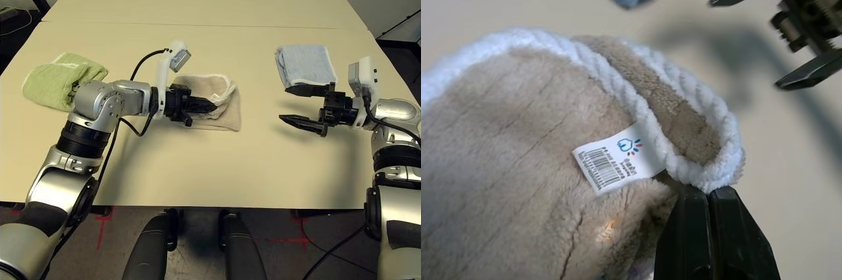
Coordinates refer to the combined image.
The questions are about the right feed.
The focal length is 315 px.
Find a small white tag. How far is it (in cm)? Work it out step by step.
Location: (610, 159)
Endpoints: (584, 175), (652, 146)
Size in the image = sqrt((652 - 584)^2 + (175 - 146)^2) = 74 px
Physical size ≈ 3.1 cm
Distance = focal length * physical size / size in the image = 315 * 3.1 / 74 = 13.2 cm
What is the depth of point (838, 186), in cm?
33.5
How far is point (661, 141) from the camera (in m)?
0.130
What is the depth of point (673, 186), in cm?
12.7
